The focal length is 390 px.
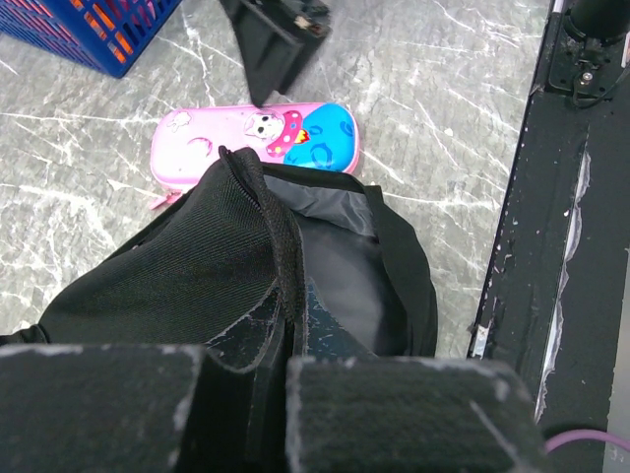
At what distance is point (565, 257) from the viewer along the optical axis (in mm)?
369

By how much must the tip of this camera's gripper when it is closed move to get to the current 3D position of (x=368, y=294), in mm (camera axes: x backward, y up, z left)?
(-202, -32, -56)

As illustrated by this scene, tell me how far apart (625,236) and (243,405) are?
448 millimetres

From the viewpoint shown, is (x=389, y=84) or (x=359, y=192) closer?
(x=359, y=192)

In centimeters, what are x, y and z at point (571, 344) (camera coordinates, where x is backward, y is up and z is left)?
(-34.3, -9.5, -23.2)

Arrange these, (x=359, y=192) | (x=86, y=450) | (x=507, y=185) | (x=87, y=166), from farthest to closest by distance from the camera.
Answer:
(x=87, y=166) > (x=507, y=185) > (x=359, y=192) > (x=86, y=450)

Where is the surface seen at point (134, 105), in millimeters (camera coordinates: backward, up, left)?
(-484, 168, 227)

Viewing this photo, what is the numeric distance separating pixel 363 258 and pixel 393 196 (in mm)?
90

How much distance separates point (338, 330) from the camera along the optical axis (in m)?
0.091

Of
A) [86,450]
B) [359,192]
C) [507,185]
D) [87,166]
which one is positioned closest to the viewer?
[86,450]

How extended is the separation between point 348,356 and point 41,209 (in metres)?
0.501

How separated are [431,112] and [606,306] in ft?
0.859

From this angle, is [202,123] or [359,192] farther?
[202,123]

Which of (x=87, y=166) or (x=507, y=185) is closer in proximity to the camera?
(x=507, y=185)

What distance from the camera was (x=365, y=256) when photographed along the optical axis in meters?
0.360

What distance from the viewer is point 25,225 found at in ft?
1.460

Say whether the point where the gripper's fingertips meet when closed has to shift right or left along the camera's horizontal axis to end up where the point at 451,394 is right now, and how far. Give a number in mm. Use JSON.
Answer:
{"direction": "right", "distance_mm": 17}

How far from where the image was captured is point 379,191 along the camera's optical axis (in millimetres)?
372

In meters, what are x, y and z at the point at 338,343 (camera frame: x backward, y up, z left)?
(-0.083, -0.022, -0.005)

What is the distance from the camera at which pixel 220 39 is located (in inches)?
19.87

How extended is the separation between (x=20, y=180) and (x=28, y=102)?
11.7cm

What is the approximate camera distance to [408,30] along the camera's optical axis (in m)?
0.480

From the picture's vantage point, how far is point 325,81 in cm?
46.7

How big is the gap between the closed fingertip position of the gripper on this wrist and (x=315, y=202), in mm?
214

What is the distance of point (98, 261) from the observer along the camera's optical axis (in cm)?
42.1

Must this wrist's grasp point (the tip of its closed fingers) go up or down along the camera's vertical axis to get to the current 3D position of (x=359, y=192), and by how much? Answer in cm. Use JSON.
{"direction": "up", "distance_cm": 6.0}

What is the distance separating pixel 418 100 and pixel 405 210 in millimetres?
140
